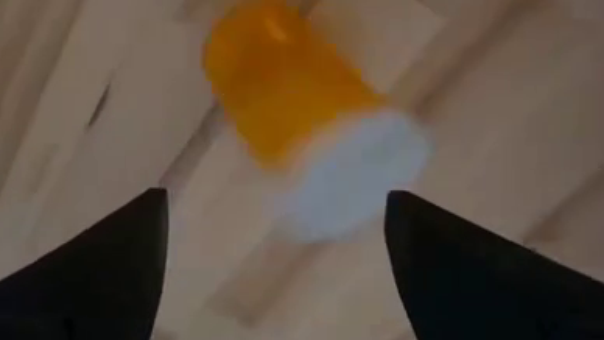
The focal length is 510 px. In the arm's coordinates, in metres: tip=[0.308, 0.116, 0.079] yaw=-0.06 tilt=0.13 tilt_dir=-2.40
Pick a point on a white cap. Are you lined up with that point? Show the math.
White cap: pixel (363, 161)
Where the gripper would land: (288, 162)
Gap right in the picture ≈ 0.020 m
Gap up in the picture ≈ -0.003 m
Picture right, in the arm's axes = (cos(yaw), sin(yaw)) = (cos(-0.06), sin(-0.06)) = (0.998, -0.060)
Picture up, in the arm's axes = (-sin(yaw), cos(yaw)) = (0.060, 0.998)
Move = gap right × picture right + gap up × picture up = 0.020 × (0.998, -0.060) + (-0.003) × (0.060, 0.998) = (0.020, -0.004) m
New position = tip + move = (0.308, 0.116) + (0.020, -0.004) = (0.328, 0.112) m
Distance to move = √(0.020² + (-0.004)²) = 0.02040 m
Lined up (within 0.02 m)? 0.02040 ≥ 0.02, so no
